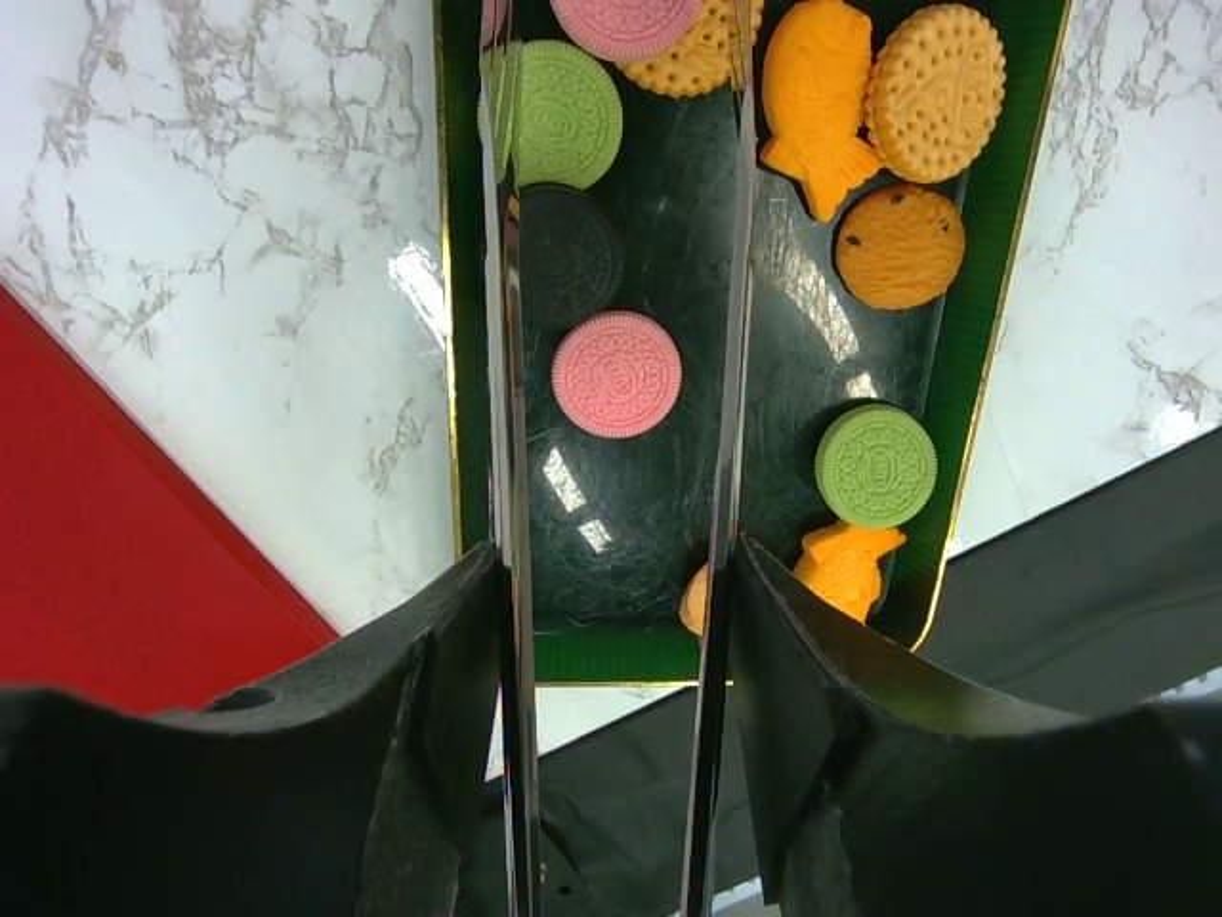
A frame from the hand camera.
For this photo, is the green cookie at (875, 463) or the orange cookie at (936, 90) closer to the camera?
The orange cookie
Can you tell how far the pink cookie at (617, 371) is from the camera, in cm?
25.8 cm
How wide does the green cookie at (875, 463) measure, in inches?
1.8 in
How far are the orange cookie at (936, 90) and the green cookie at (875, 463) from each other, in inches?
4.8 in
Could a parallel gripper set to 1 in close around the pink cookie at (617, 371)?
No
